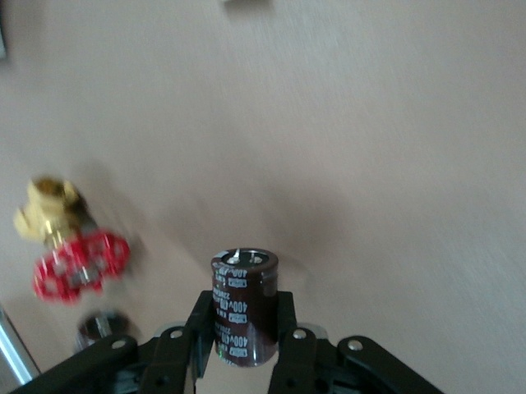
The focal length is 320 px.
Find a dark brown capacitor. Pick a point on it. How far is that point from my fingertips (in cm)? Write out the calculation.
Where the fingertips would meet: at (245, 320), depth ≈ 16.4 cm
Dark brown capacitor: at (244, 300), depth ≈ 13.0 cm
Ahead = object depth - fingertip depth = 13.0 - 16.4 = -3.4 cm
Right of the fingertips ≈ 0.2 cm
Down from the fingertips ≈ -2.2 cm
Distance = √(ahead² + right² + down²) = √((-3.4)² + 0.2² + (-2.2)²) = 4.1 cm
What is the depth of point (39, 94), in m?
0.201
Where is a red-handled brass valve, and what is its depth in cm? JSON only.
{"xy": [71, 246], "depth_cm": 16.3}
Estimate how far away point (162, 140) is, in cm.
18.3
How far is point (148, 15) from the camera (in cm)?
17.2
